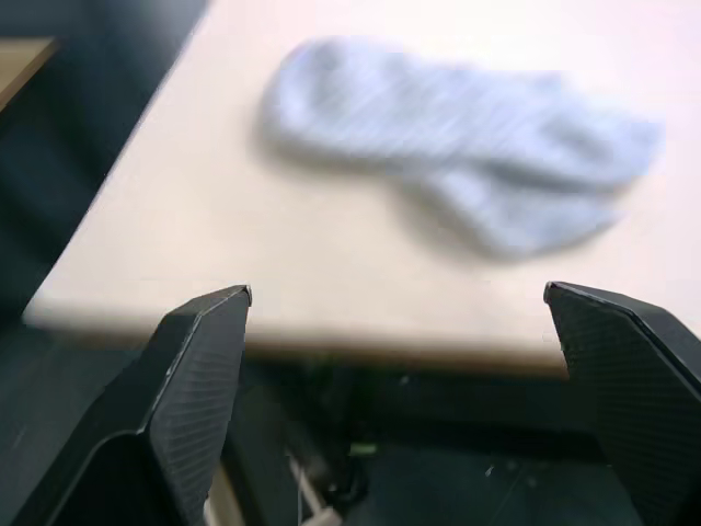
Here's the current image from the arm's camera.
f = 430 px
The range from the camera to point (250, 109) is 253 mm.
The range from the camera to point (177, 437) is 62 mm.
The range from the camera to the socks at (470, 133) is 204 mm.
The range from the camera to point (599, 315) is 82 mm.
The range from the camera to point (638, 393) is 69 mm.
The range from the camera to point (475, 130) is 205 mm.
